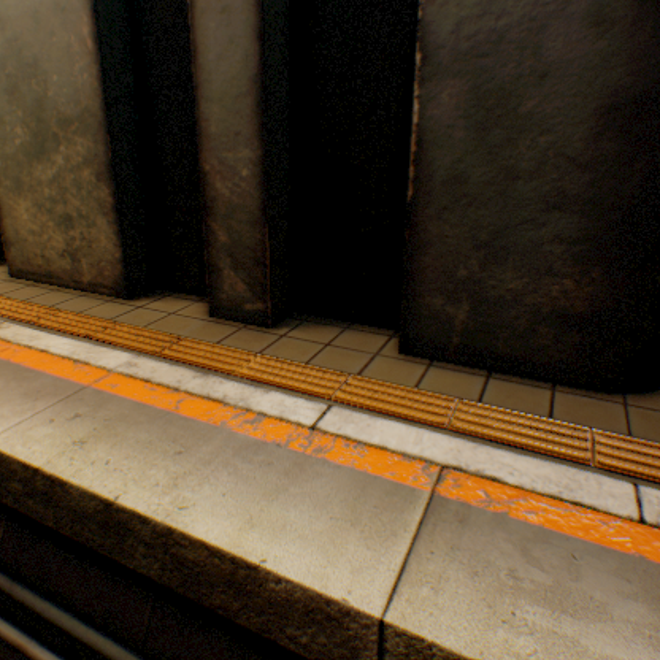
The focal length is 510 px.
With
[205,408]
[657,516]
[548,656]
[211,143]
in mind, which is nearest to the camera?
[548,656]

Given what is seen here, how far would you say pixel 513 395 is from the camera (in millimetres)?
2904

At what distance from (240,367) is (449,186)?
1635mm

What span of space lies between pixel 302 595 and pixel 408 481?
677mm

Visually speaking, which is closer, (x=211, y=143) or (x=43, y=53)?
(x=211, y=143)

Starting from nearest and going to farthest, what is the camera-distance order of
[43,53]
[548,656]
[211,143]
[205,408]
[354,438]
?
[548,656] < [354,438] < [205,408] < [211,143] < [43,53]

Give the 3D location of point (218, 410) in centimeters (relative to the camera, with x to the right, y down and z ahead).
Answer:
(-60, 42, 271)

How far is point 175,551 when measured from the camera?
1997 mm

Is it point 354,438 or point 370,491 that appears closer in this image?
point 370,491

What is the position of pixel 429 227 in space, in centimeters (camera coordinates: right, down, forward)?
(58, -61, 301)

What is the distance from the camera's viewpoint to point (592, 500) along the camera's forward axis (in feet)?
7.04

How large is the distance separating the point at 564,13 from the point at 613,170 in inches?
30.9

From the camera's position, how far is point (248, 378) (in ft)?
9.87

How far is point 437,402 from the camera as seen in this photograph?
2778 mm

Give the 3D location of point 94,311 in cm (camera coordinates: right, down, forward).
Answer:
(-193, -15, 401)

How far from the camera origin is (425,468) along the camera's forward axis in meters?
2.31

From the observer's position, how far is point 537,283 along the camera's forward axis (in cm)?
288

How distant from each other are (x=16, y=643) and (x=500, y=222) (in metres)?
3.17

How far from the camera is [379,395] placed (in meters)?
2.85

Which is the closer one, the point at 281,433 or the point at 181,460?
the point at 181,460

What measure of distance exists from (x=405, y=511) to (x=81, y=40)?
3.91 m

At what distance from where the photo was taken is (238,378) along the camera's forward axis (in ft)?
9.90

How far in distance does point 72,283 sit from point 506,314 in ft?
12.3
